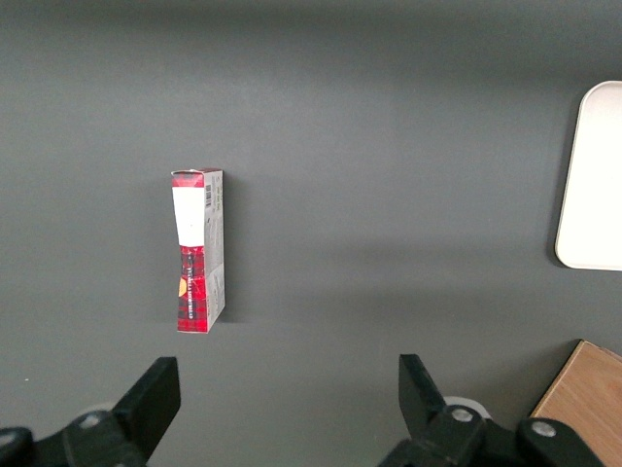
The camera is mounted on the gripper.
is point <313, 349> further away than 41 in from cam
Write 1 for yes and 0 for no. 0
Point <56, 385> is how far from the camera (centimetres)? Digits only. 59.1
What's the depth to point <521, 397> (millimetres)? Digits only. 601
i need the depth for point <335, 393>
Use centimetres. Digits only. 59.6
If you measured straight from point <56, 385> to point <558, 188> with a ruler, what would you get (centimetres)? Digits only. 81.6
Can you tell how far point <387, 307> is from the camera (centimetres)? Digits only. 56.8
